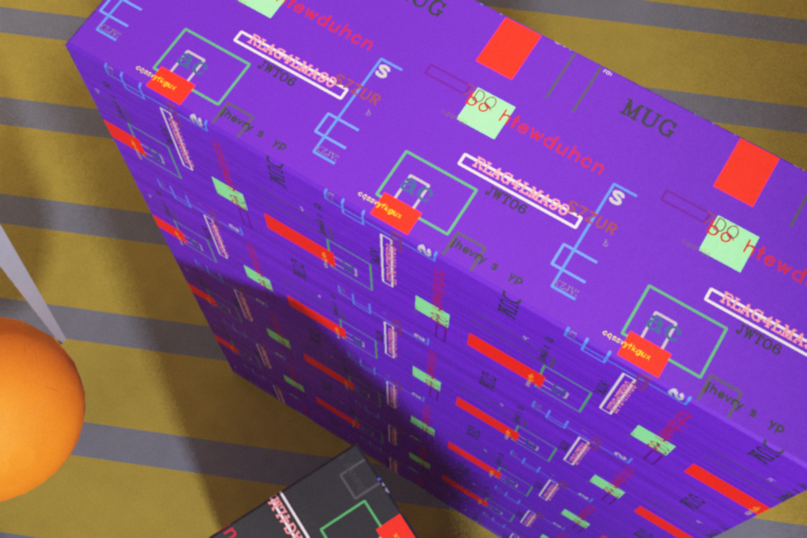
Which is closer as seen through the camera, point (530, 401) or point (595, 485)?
point (530, 401)

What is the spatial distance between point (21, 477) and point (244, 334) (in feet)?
0.315

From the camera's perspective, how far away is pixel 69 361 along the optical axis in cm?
39.4

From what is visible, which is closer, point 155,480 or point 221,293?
point 221,293

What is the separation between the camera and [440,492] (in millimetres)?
472

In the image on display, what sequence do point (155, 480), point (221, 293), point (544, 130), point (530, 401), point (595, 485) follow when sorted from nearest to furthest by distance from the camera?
point (544, 130) → point (530, 401) → point (595, 485) → point (221, 293) → point (155, 480)

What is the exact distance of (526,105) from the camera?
24.8 centimetres

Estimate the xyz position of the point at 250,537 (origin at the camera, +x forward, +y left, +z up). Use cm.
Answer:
(26.8, 3.8, -6.6)

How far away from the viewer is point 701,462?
0.823ft

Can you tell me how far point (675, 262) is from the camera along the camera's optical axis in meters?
0.234

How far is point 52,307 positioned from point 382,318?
0.911ft

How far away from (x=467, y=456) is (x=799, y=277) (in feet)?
0.572

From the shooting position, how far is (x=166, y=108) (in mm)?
252

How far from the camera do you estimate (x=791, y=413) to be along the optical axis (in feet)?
0.728

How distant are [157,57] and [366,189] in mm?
59

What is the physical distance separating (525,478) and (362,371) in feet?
0.213

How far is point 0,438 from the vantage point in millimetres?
364

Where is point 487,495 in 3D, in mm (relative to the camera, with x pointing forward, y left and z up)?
(420, -33, -87)

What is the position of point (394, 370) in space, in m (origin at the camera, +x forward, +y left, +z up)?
(0.338, 0.003, -0.031)

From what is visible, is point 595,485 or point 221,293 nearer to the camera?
point 595,485

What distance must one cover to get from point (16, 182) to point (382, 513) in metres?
0.351

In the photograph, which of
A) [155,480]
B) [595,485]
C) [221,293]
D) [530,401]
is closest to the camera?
[530,401]

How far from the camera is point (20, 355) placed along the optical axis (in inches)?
14.68
